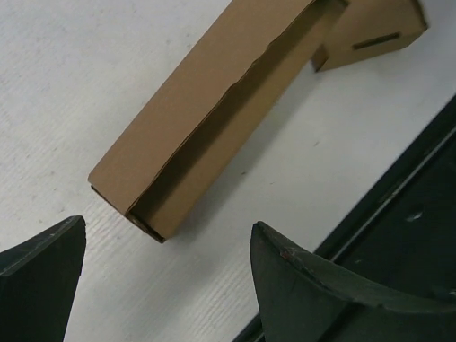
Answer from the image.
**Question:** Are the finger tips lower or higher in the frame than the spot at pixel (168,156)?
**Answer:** The finger tips are lower in the frame.

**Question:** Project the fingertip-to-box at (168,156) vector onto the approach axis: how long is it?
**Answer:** 1.2 inches along the approach axis.

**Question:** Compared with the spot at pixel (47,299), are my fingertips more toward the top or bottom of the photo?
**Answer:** The fingertips are nearer the top of the photo than the spot at pixel (47,299).

